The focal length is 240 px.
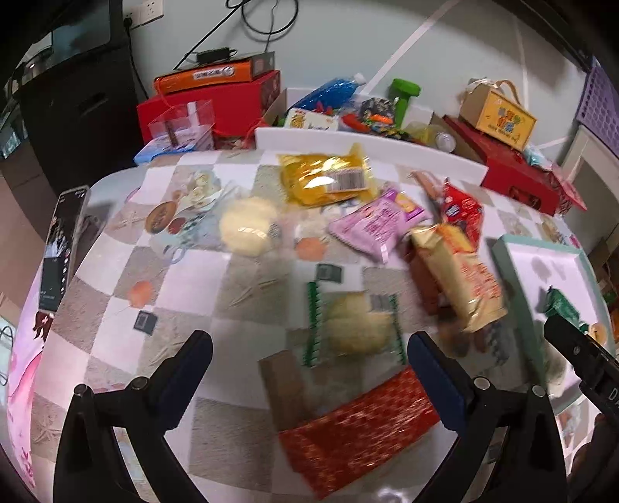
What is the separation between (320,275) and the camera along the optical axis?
0.212 m

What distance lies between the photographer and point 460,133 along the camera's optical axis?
1.384 ft

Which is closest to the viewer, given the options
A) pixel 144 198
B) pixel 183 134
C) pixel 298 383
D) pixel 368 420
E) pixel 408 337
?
pixel 368 420

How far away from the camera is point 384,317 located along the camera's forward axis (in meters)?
0.169

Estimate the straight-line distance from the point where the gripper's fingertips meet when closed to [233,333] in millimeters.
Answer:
75

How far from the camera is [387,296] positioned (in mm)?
180

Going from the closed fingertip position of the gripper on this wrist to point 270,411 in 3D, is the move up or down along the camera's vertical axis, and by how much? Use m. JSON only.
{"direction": "down", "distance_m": 0.067}

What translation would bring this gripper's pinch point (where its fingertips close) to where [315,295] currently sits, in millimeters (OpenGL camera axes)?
(6, 13, -52)

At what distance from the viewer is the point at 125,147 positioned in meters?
0.362

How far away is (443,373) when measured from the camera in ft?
0.239

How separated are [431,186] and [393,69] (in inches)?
16.03

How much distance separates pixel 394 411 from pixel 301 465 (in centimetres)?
7.5

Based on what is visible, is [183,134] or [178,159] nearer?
[178,159]

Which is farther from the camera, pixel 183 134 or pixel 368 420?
pixel 183 134

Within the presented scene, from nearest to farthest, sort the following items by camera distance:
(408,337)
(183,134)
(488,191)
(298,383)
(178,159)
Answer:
(298,383) → (408,337) → (178,159) → (488,191) → (183,134)

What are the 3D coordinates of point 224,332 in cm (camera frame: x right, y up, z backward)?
(-6.6, -5.2, -17.5)

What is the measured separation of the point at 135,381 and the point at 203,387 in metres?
0.099

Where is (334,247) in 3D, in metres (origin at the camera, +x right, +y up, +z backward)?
(0.025, 0.018, -0.232)

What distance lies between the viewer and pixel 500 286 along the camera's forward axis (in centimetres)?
21.5

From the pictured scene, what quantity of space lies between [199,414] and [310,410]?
0.081m

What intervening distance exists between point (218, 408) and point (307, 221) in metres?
0.195

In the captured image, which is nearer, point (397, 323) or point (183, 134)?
point (397, 323)

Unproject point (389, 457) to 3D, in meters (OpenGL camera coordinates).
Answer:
(0.056, -0.133, -0.118)

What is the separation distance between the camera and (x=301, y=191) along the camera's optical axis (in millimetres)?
231

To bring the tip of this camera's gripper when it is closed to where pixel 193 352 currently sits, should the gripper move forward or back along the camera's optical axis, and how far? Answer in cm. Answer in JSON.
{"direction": "back", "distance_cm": 4.4}

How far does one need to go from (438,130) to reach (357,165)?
31.6 centimetres

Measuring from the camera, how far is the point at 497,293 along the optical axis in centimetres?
14.4
